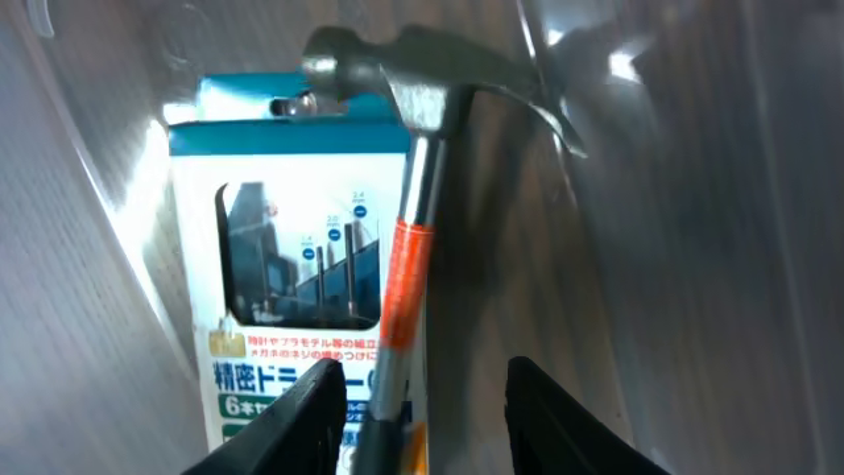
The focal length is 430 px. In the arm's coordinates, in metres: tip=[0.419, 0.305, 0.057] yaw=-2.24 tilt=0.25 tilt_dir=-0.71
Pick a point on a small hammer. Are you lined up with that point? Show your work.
Small hammer: pixel (412, 251)
Spot straight below the gripper: (416, 344)
Offset right in the image: about -0.001 m
Offset up in the image: about 0.027 m
Image right, in the arm's axes = (cos(yaw), sin(yaw)) = (cos(-2.24), sin(-2.24)) = (-0.620, -0.784)
Image up, in the arm's axes = (-sin(yaw), cos(yaw)) = (0.784, -0.620)
Move = offset right * image right + offset up * image up = -0.001 * (-0.620, -0.784) + 0.027 * (0.784, -0.620) = (0.022, -0.016) m
Target = tip + move = (0.419, 0.305) + (0.022, -0.016) = (0.441, 0.289) m
Length of the move = sqrt(0.022^2 + (-0.016)^2) = 0.027 m
Lined up (within 0.02 m)? 0.027 >= 0.02, so no
